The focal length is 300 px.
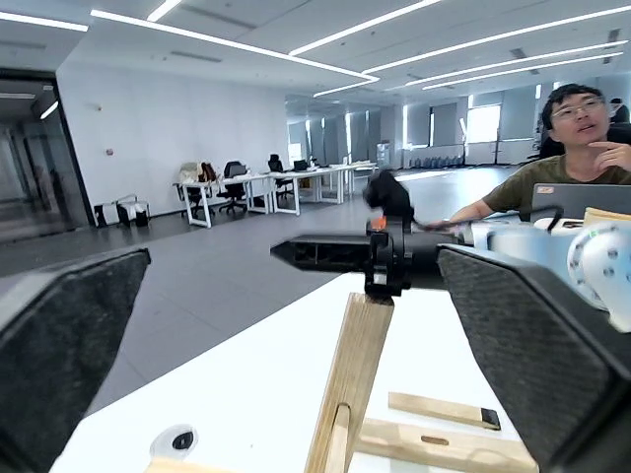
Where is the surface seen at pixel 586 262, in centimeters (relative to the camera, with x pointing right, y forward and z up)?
(17.5, 19.2, -0.8)

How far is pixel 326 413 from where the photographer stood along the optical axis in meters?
0.256

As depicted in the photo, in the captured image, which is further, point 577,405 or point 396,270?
point 396,270

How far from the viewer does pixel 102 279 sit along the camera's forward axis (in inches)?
2.84

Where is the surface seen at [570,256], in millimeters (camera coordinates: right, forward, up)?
(169, 196, -4)

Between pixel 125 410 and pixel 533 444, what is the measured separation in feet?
1.899

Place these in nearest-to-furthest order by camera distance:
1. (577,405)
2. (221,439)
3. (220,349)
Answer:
(577,405)
(221,439)
(220,349)

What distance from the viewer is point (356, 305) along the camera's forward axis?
23.0 centimetres

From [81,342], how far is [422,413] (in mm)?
458

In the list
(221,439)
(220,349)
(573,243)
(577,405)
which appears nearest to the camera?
(577,405)

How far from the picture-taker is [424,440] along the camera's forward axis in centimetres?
36.9

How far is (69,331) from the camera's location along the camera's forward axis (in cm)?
6.2

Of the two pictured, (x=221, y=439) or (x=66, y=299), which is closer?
(x=66, y=299)

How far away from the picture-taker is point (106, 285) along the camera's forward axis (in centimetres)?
7.4

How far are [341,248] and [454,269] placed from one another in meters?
0.149

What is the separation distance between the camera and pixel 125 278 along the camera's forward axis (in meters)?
0.082

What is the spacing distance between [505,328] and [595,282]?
181mm

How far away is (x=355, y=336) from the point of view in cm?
23.5

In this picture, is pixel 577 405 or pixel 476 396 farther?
pixel 476 396

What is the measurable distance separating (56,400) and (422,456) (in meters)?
0.403

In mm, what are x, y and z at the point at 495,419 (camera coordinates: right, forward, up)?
(240, 395, -224)

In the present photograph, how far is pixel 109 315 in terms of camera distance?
0.075 m

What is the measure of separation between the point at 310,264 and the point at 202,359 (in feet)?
1.488
